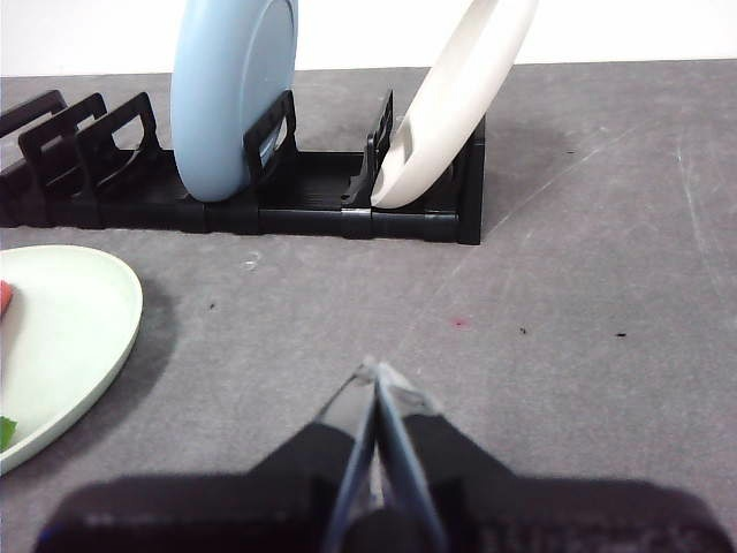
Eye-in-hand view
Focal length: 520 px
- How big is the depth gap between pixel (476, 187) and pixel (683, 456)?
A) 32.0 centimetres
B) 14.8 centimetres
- B)
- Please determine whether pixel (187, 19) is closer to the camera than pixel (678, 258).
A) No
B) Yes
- B)
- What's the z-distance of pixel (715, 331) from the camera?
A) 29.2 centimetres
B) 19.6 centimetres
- A)
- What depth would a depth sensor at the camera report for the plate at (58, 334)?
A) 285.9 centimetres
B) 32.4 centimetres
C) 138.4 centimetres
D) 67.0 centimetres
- B)
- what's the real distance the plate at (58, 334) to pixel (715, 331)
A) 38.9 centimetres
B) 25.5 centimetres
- A)
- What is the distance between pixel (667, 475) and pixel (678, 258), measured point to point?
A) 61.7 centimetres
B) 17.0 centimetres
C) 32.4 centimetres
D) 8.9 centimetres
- B)
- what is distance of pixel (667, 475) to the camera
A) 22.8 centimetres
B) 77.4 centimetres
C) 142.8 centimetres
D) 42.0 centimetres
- A)
